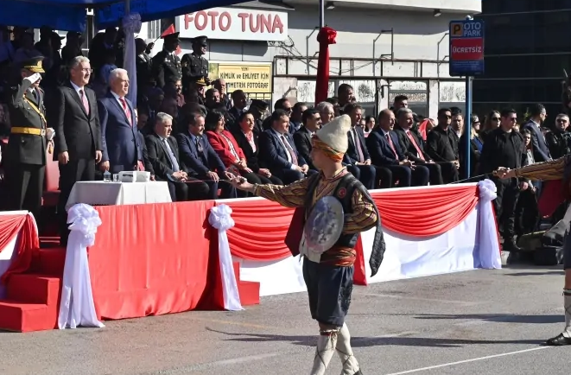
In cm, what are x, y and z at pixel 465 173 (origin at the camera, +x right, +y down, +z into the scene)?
(271, -22, 1799)

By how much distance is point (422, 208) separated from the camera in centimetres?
1462

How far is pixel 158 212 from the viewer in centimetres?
1110

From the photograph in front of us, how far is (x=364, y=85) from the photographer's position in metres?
34.2

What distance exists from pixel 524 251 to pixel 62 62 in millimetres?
6905

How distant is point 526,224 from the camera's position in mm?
17843

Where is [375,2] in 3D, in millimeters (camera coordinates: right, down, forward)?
(2461, -5076, 32492)

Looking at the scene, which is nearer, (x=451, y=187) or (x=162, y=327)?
(x=162, y=327)

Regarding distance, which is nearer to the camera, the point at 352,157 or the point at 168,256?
the point at 168,256

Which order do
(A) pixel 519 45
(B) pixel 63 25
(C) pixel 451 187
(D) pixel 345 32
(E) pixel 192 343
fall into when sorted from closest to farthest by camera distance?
(E) pixel 192 343
(C) pixel 451 187
(B) pixel 63 25
(D) pixel 345 32
(A) pixel 519 45

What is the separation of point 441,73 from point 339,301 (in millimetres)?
28800

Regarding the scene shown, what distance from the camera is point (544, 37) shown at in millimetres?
58101

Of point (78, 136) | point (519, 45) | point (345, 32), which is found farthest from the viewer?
point (519, 45)

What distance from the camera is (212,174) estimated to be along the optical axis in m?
13.9

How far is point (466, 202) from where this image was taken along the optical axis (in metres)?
15.4

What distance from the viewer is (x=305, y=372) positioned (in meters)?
8.76

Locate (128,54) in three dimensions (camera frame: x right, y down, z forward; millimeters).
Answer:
(-1916, -1626, 14383)

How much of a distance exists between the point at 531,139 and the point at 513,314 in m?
7.14

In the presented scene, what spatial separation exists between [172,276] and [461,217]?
5.21m

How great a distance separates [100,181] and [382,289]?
3.56 m

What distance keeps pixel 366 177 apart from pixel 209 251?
15.7ft

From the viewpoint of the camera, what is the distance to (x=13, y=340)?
9.75m

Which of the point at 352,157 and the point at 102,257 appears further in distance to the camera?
the point at 352,157
